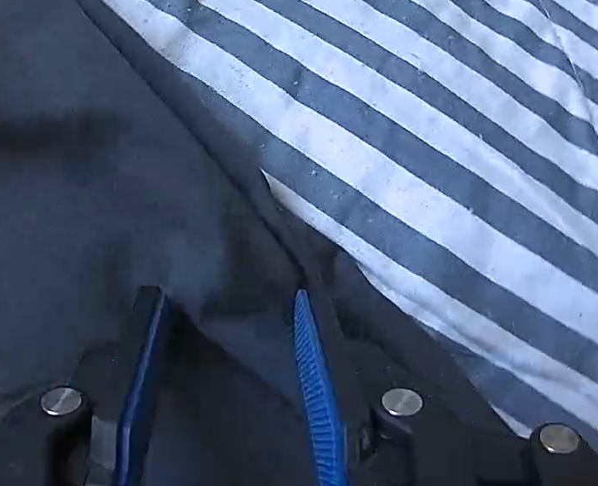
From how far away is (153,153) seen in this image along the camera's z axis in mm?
122

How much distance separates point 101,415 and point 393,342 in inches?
2.80

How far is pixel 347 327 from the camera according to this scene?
4.67 inches

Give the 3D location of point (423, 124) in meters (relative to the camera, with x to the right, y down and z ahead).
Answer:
(0.034, -0.030, 0.134)

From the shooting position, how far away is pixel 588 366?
12.2 centimetres

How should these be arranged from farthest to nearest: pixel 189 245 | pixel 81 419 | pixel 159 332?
pixel 189 245 → pixel 159 332 → pixel 81 419

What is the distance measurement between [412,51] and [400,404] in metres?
0.102

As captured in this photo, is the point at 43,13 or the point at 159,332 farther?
the point at 43,13

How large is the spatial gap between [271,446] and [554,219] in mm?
91

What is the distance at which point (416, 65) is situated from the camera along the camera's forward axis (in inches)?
5.44

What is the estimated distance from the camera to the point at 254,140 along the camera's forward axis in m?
0.131

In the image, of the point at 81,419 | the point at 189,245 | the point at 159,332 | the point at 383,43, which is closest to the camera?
the point at 81,419

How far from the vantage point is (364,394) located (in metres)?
0.079

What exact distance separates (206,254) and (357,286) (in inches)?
1.43

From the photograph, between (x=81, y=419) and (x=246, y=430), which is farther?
(x=246, y=430)

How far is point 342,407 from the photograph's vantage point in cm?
7.6

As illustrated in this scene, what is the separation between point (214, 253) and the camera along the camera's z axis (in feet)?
0.380

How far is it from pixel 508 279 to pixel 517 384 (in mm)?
26

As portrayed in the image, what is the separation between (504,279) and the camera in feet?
0.410

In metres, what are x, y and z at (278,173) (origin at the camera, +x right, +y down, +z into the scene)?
(-0.005, -0.017, 0.129)

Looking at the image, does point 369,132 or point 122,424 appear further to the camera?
point 369,132

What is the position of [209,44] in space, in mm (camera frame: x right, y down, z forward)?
(-24, -55, 136)

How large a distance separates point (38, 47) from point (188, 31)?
0.044m
